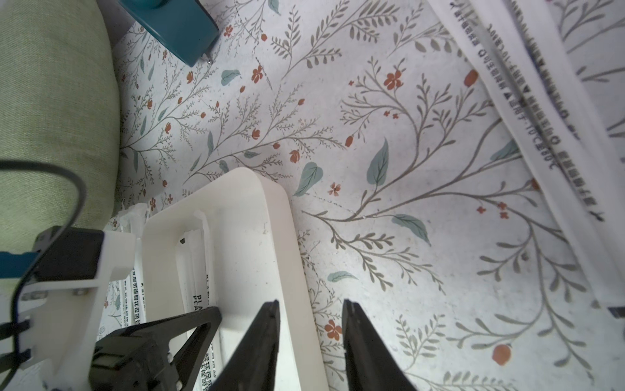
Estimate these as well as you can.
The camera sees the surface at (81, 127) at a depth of 0.296 meters.
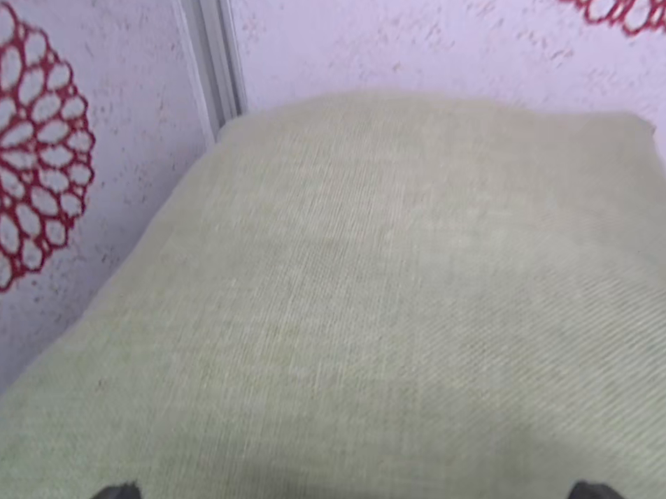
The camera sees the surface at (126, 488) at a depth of 0.092 meters.
